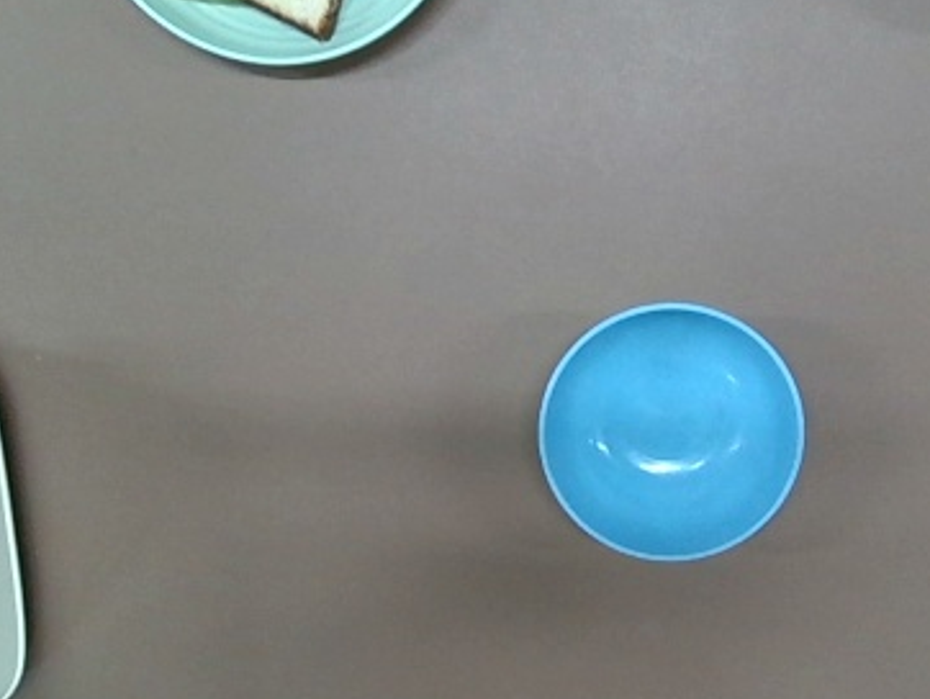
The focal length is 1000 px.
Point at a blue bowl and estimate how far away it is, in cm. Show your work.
Pixel: (669, 409)
Edge pixels: (540, 431), (802, 431)
Size in the image = 802 - 540 = 262 px
True size ≈ 14.0 cm
Distance from the camera = focal length * true size / size in the image = 1000 * 14.0 / 262 = 53.4 cm
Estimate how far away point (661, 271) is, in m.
0.55
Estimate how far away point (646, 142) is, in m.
0.53
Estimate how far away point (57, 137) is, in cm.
53.3
